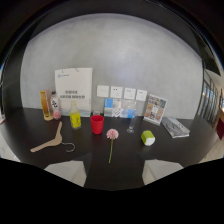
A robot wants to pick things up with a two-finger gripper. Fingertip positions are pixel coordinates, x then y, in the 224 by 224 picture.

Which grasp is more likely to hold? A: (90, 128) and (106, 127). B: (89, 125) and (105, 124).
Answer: B

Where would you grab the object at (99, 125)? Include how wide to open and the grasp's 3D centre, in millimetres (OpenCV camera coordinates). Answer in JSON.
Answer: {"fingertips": [[88, 122], [105, 122]], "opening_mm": 90, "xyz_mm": [-82, 55, 472]}

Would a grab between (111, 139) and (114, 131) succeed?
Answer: Yes

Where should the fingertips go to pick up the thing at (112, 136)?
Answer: [[108, 139], [119, 133]]

